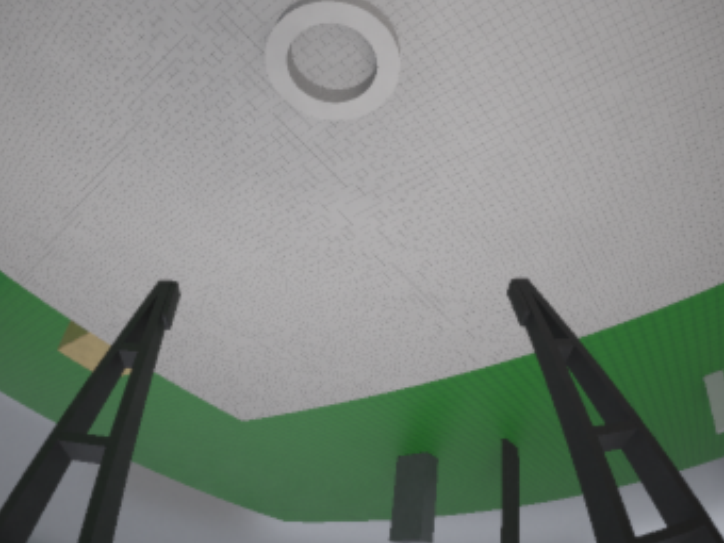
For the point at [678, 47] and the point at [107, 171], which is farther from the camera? The point at [107, 171].
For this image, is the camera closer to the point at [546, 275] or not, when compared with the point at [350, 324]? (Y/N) Y.
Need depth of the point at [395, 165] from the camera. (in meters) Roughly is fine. Approx. 0.49 m.
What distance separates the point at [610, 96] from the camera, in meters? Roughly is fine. Approx. 0.41 m.
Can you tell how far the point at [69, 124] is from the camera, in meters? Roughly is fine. Approx. 0.47 m.
